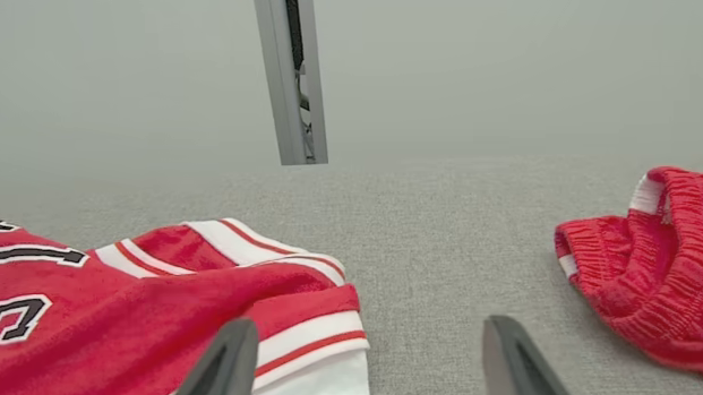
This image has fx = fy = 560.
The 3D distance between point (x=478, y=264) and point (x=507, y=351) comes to 21.0cm.
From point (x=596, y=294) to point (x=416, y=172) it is 22.7cm.
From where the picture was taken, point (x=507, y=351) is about 9.3cm away.
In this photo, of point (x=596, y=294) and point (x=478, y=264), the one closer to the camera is point (x=596, y=294).
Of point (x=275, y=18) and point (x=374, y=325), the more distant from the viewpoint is point (x=275, y=18).
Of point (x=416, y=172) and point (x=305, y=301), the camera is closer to point (x=305, y=301).
